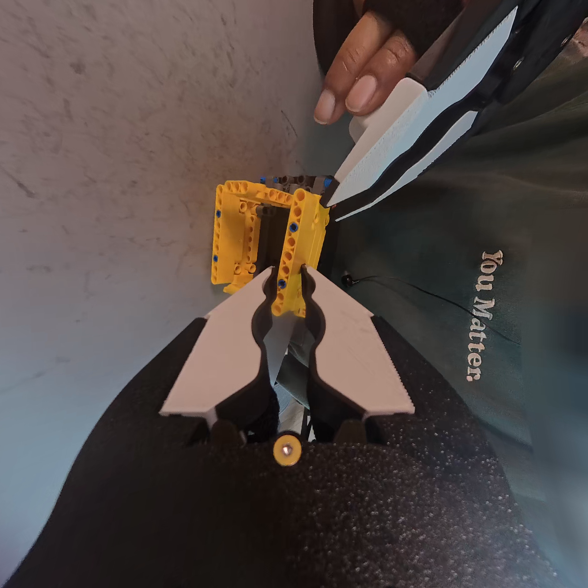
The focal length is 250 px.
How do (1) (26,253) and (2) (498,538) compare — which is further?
(1) (26,253)

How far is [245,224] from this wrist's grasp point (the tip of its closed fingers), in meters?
0.058

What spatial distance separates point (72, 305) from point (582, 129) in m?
0.425

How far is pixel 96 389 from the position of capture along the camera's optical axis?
0.153 meters

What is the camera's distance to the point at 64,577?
0.122ft

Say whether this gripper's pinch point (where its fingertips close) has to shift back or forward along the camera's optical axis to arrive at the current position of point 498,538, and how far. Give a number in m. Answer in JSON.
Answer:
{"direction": "back", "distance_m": 0.111}

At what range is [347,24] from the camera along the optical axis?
0.195m

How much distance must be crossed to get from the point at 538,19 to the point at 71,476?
22.2 centimetres

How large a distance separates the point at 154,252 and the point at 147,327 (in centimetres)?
5.2

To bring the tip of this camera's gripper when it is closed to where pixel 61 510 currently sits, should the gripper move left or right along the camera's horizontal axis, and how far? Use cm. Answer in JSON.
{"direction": "left", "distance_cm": 4.5}

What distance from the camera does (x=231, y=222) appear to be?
0.172 metres

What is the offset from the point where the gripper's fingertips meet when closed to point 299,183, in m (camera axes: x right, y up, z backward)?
(0.004, 0.056, -0.006)

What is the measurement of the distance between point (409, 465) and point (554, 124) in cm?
35.5

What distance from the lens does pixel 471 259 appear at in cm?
23.6

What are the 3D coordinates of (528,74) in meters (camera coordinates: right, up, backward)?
(0.129, 0.121, -0.136)

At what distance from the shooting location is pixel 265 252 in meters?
0.178

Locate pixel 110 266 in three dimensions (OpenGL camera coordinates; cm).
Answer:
(-10.3, 1.6, -13.8)

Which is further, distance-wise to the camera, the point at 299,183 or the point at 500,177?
the point at 500,177

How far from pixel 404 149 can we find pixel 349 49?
5.3 cm

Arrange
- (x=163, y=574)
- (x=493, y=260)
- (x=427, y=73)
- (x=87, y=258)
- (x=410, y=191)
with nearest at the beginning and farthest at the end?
1. (x=163, y=574)
2. (x=427, y=73)
3. (x=87, y=258)
4. (x=493, y=260)
5. (x=410, y=191)

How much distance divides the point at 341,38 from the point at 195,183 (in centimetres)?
17.3

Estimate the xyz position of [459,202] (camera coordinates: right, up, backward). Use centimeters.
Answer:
(16.4, 9.0, -24.5)

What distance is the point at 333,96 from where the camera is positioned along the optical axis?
12.9 centimetres

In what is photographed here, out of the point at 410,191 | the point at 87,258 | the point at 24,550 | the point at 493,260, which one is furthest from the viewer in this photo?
the point at 410,191

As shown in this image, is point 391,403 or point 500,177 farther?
point 500,177

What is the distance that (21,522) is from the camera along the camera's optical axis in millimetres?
144

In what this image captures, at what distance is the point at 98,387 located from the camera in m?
0.154
